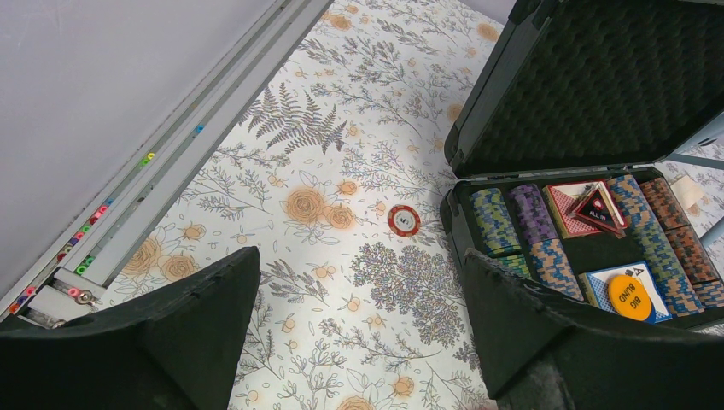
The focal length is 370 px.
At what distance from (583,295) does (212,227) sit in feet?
1.308

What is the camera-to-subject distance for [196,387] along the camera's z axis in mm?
94

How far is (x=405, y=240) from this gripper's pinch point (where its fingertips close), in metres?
0.281

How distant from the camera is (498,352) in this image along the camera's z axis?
0.353 feet

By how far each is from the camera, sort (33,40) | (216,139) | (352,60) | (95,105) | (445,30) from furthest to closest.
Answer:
(445,30) > (352,60) > (216,139) > (95,105) > (33,40)

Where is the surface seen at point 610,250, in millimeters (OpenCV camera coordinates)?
(286, 48, 422)

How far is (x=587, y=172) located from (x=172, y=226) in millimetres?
488

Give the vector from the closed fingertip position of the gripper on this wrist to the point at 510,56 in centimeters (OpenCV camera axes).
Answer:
(12.4, -14.5, 15.2)

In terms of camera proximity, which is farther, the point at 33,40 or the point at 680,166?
the point at 680,166

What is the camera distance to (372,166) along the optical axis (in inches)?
17.87

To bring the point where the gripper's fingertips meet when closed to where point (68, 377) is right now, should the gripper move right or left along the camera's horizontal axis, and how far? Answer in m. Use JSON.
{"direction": "left", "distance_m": 0.042}

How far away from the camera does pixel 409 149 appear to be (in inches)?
18.83

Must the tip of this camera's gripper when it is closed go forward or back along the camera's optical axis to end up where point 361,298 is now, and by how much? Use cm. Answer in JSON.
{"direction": "forward", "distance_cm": 23.6}

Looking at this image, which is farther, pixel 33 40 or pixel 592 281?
pixel 592 281

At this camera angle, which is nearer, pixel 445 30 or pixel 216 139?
pixel 216 139

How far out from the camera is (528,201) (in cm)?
40.9

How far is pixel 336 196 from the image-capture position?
16.77 inches

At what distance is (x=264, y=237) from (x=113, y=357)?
330 mm

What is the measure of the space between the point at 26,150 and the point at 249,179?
0.618 ft

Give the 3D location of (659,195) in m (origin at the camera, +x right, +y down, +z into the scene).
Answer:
(0.381, -0.018, 0.467)

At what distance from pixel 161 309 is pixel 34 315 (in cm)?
36.2

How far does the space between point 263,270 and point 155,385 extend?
305mm

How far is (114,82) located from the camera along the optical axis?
1.179ft

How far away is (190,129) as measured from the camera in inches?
17.42

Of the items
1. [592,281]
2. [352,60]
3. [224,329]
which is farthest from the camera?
[352,60]

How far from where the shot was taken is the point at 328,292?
38.0 centimetres

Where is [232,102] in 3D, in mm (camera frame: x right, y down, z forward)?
(-165, -134, 460)
